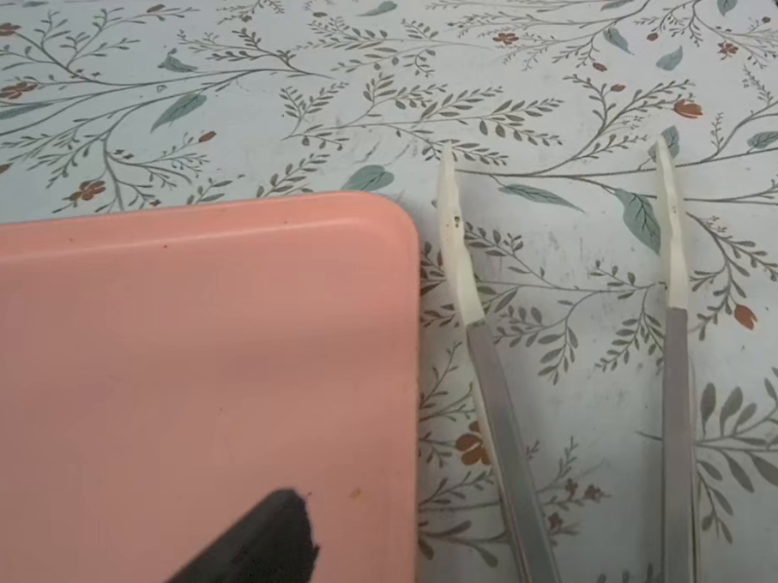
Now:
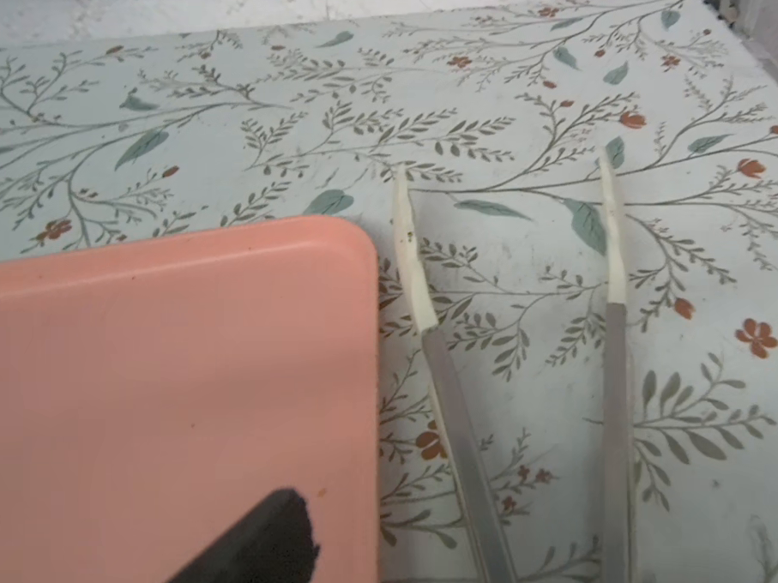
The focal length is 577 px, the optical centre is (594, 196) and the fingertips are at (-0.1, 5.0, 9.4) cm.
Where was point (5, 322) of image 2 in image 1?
[34, 284]
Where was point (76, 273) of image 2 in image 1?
[108, 238]
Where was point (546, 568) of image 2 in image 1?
out of view
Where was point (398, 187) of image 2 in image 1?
[444, 167]
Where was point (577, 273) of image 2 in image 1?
[629, 271]
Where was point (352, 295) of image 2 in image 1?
[390, 279]
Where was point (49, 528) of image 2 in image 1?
[66, 506]
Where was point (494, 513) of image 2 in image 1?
[541, 530]
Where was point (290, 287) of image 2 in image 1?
[326, 266]
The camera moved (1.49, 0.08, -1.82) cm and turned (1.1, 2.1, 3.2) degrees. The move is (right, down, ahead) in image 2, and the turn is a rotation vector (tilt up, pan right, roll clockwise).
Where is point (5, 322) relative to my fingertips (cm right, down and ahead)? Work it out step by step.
In image 1: (34, 284)
Lens distortion: small, but non-square pixels can throw off triangulation
Estimated depth ≈ 22.2 cm
Right of the camera ≈ -22.8 cm
Down from the camera ≈ 4.6 cm
From the fingertips = (right, down, depth) - fingertips = (-22.8, 4.6, 22.2) - (-0.1, 5.0, 9.4) = (-22.7, -0.4, 12.8) cm
Would closing now pinch that exact spot? no
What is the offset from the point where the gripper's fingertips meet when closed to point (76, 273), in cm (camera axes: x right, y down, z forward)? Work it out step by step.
In image 1: (108, 238)
Lens distortion: small
Corrected for the turn = (108, 238) rotated by (-1.1, -2.1, -3.2) degrees = (73, 279)
Shift in y = 279 - 273 = 6 px, too small to triangulate
Estimated depth ≈ 23.7 cm
Right of the camera ≈ -21.4 cm
Down from the camera ≈ 3.0 cm
From the fingertips = (right, down, depth) - fingertips = (-21.4, 3.0, 23.7) - (-0.1, 5.0, 9.4) = (-21.3, -2.0, 14.3) cm
Would closing now pinch that exact spot? no
